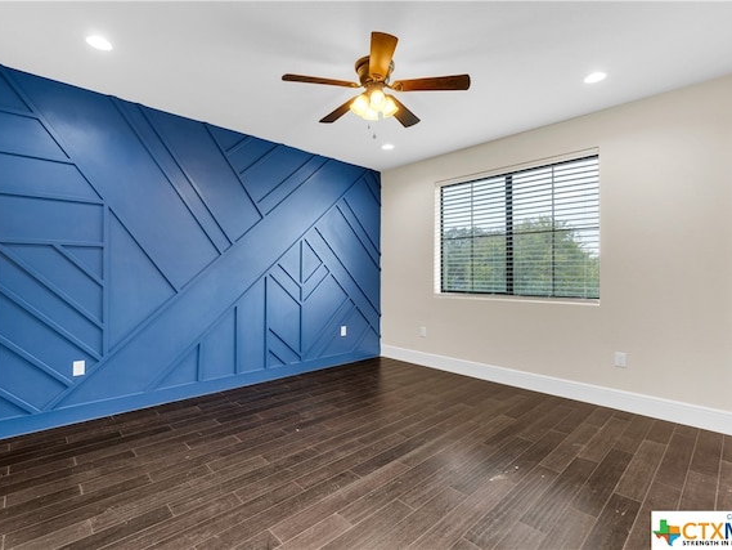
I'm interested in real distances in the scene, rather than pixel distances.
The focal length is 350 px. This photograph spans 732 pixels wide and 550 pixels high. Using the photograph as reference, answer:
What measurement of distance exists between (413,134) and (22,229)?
135 inches

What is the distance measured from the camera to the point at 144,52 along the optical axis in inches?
90.3

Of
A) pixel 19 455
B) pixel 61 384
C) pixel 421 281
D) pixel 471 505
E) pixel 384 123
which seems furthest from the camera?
pixel 421 281

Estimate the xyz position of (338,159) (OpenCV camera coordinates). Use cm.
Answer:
(-36, -150, 456)

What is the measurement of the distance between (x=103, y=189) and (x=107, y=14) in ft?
4.45

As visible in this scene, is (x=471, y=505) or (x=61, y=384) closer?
(x=471, y=505)

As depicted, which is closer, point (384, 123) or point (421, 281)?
point (384, 123)

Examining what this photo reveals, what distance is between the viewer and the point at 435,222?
4598mm

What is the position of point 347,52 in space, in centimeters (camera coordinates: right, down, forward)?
(-12, -146, 231)

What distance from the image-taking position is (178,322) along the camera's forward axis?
322 cm

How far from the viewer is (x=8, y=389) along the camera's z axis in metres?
2.41

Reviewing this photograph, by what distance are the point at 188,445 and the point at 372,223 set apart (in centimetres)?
357

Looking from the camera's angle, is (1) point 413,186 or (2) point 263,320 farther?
(1) point 413,186

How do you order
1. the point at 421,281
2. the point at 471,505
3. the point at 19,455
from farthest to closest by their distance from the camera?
the point at 421,281 → the point at 19,455 → the point at 471,505

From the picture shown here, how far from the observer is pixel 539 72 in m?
2.61

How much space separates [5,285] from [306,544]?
268cm

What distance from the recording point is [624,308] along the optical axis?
3.15m

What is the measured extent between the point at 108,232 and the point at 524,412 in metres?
3.81

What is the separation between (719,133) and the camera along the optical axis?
2.73 metres

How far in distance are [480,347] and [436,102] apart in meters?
2.63

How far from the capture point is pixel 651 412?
299 cm

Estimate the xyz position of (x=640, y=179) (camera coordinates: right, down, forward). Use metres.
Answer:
(2.32, -0.81, 3.08)

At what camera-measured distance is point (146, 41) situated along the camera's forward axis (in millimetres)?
2194
